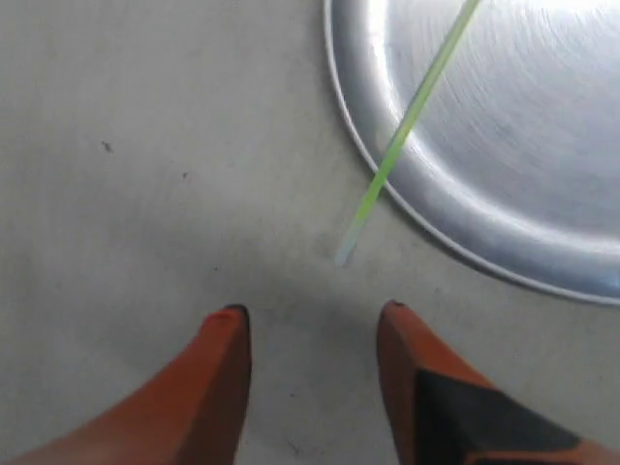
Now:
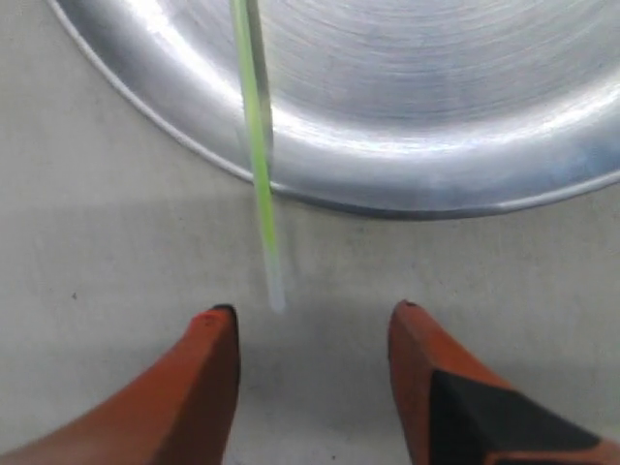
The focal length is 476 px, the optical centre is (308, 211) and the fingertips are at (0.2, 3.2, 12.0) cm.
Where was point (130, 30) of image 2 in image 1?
[358, 34]
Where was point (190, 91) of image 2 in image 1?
[369, 94]
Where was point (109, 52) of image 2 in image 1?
[338, 41]
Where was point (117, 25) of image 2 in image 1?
[353, 28]
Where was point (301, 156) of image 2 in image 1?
[409, 173]
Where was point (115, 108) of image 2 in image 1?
[308, 72]
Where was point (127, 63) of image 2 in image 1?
[344, 54]
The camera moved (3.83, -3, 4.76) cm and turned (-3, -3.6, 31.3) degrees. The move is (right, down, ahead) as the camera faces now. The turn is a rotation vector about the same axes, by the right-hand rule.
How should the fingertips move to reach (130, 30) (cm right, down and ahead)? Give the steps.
Same point in image 1: (358, 34)
Lens distortion: small
With the camera's turn undone = (358, 34) rotated by (3, 3.6, -31.3) degrees = (280, -2)
Shift in x = 280 − 130 = 150 px
Pixels from centre = 280 − 308 = -28 px
Depth = (focal length × move right − pixels from centre × move ahead) ÷ shift = (476 × 3.83 − (-28) × 4.76) ÷ 150 = (1823.08 − (-133.28)) ÷ 150 = 1956.36 ÷ 150 = 13.0 cm
Right of the camera = (x − centre x) × depth ÷ focal length = (130 − 308) × 13.0 ÷ 476 = -4.9 cm
Down from the camera = (y − centre y) × depth ÷ focal length = (30 − 211) × 13.0 ÷ 476 = -4.9 cm
From the fingertips = (right, down, depth) − fingertips = (-4.9, -4.9, 13.0) − (0.2, 3.2, 12.0) = (-5.1, -8.1, 1.0) cm
Between the fingers? no
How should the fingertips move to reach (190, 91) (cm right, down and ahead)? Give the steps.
Same point in image 1: (369, 94)
Lens distortion: small
With the camera's turn undone = (369, 94) rotated by (3, 3.6, -31.3) degrees = (321, 45)
Shift in x = 321 − 190 = 131 px
Pixels from centre = 321 − 308 = 13 px
Depth = (focal length × move right − pixels from centre × move ahead) ÷ shift = (476 × 3.83 − 13 × 4.76) ÷ 131 = (1823.08 − 61.88) ÷ 131 = 1761.2 ÷ 131 = 13.4 cm
Right of the camera = (x − centre x) × depth ÷ focal length = (190 − 308) × 13.4 ÷ 476 = -3.3 cm
Down from the camera = (y − centre y) × depth ÷ focal length = (91 − 211) × 13.4 ÷ 476 = -3.4 cm
From the fingertips = (right, down, depth) − fingertips = (-3.3, -3.4, 13.4) − (0.2, 3.2, 12.0) = (-3.5, -6.6, 1.4) cm
Between the fingers? no
